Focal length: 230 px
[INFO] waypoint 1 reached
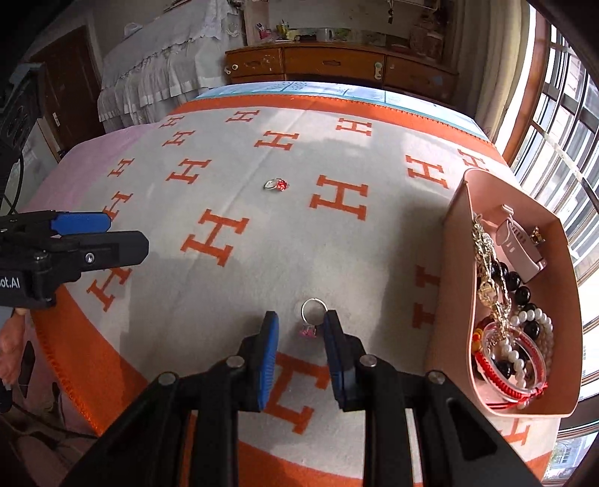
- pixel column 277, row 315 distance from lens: 133 millimeters
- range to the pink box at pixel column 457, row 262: 114 millimeters
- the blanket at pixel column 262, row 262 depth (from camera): 153 millimeters
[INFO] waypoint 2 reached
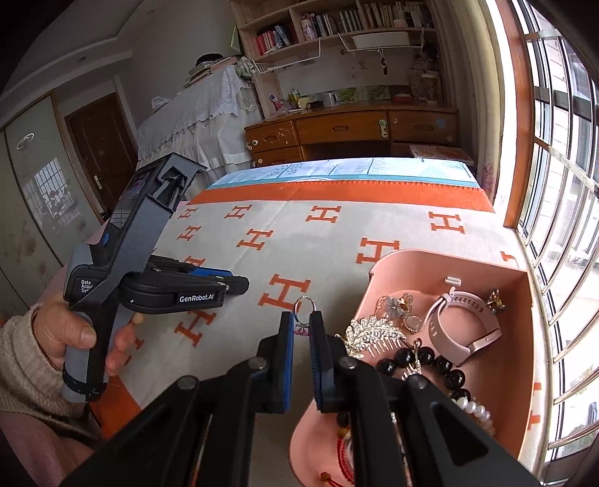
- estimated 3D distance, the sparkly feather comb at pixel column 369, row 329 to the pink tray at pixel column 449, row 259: 86 millimeters
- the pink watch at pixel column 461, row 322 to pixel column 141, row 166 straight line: 2622 millimeters
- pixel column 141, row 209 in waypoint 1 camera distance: 197 millimeters
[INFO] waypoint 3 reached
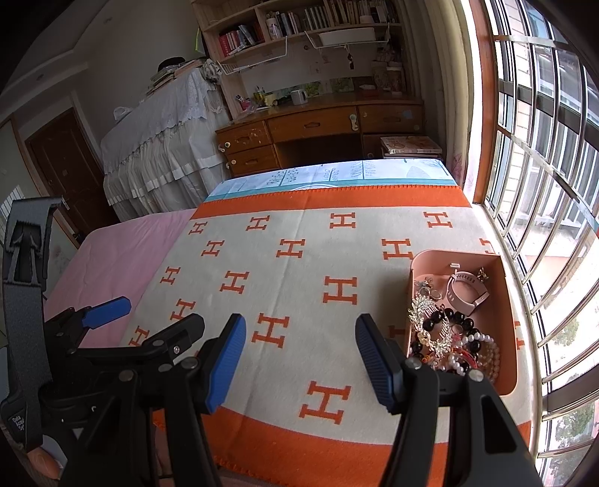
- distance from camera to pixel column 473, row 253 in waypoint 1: 94 millimeters
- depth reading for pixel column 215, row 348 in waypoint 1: 122 millimeters
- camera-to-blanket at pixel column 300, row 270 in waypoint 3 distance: 348 millimeters
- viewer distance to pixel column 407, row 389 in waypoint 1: 65 millimeters
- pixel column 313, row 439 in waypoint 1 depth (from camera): 92 millimeters
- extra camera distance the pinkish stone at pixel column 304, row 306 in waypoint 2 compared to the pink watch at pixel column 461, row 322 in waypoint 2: 63 millimeters
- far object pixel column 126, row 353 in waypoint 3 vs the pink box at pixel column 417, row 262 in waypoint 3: the pink box at pixel column 417, row 262 in waypoint 3
